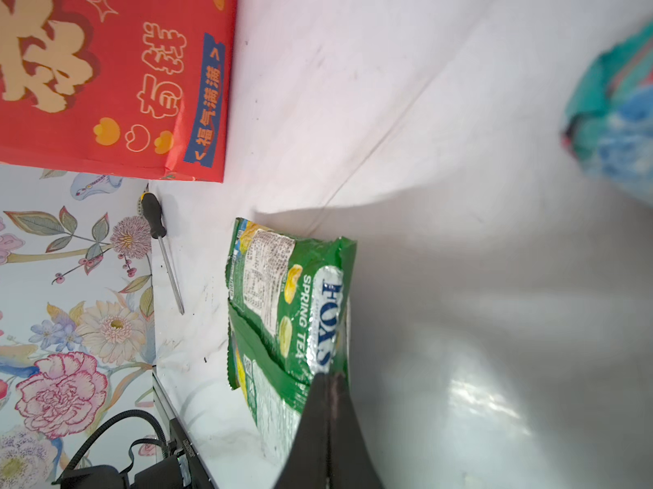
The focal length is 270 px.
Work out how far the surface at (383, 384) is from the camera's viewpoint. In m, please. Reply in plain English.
The surface at (383, 384) has a depth from the camera of 0.134 meters.
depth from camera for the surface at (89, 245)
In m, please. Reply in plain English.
Judging by eye, the surface at (89, 245) is 0.576 meters from the camera.
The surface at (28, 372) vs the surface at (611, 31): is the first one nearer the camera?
no
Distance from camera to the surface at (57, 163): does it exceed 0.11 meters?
yes
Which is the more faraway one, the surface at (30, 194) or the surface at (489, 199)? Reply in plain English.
Ranking the surface at (30, 194) and the surface at (489, 199) by depth, the farther comes out as the surface at (30, 194).
